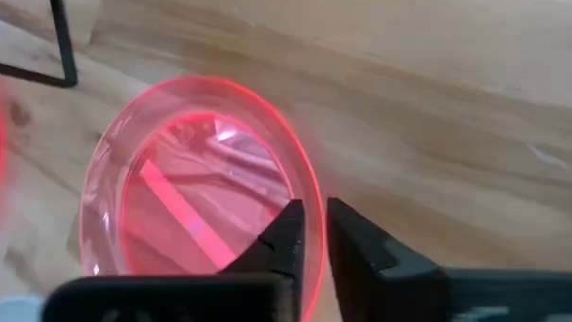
The surface at 38,265 is farther from the camera than the surface at 250,36 by 7.0 cm.
The straight-line distance between the surface at 125,114 and the surface at 38,265 is 14.7 cm.
The camera depth at the surface at 50,207 is 23.0 cm.
The z-distance from the camera to the surface at 335,141 is 14.0 cm.
The z-distance from the camera to the surface at 76,204 is 21.6 cm.
The 3D distance between the surface at 50,207 and the surface at 76,204 comes to 3.3 cm.
The actual distance between the surface at 335,141 and the surface at 122,123 is close to 13.7 cm.
